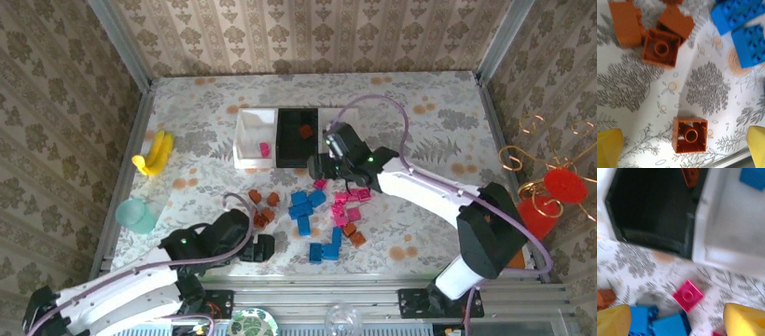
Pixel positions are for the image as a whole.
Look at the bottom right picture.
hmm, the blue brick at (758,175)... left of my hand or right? Going by the photo, right.
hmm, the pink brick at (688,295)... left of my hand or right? Going by the photo, right.
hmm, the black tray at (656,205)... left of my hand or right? Going by the photo, left.
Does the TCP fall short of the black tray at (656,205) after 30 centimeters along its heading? no
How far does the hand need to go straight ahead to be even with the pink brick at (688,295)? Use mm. 79 millimeters more.
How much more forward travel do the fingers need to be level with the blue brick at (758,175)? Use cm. About 14.2 centimeters along the axis.
